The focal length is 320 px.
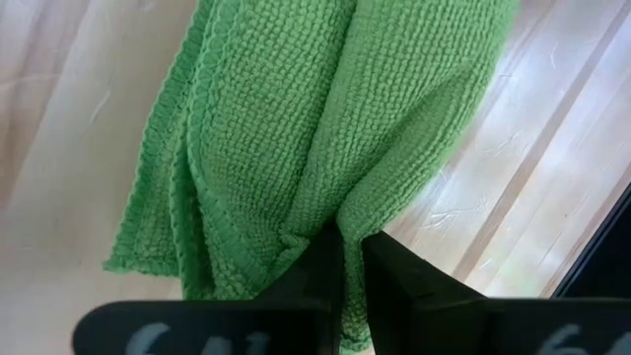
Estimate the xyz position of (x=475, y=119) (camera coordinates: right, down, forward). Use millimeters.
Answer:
(65, -25, 131)

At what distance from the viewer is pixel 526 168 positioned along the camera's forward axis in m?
0.162

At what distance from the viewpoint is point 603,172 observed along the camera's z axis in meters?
0.207

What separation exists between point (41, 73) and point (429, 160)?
0.096m

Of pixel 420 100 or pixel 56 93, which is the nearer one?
pixel 56 93

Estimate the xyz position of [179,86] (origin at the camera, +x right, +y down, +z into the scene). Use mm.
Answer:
(-35, -24, 81)

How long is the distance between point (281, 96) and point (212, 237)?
0.046m

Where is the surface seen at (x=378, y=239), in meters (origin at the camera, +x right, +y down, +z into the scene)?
(0.017, 0.016, 0.089)

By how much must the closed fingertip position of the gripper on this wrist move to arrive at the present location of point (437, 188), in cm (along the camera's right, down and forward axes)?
(4.1, -1.6, 2.7)

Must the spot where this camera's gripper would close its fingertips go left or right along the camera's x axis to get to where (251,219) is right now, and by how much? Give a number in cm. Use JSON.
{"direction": "left", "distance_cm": 3.0}

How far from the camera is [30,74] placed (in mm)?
65

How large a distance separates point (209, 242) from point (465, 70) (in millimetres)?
92

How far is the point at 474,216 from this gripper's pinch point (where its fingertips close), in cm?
8.3

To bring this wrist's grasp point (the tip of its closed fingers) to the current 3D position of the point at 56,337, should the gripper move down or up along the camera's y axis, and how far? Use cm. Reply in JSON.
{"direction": "down", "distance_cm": 2.5}

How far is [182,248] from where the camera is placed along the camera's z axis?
0.302 feet

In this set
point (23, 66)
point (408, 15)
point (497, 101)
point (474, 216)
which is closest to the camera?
point (23, 66)

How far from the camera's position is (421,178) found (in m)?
0.095

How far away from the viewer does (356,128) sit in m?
0.093

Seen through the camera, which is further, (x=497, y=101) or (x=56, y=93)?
(x=497, y=101)

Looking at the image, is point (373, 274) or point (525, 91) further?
point (525, 91)

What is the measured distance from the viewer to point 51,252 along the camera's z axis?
0.262 feet

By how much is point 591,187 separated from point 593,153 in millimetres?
31

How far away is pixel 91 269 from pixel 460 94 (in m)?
0.117

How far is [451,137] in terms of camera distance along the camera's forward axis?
96 millimetres

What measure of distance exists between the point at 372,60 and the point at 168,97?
0.055 metres

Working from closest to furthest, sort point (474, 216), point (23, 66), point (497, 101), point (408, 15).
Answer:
point (23, 66) → point (408, 15) → point (497, 101) → point (474, 216)

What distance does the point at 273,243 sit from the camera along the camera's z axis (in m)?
0.099
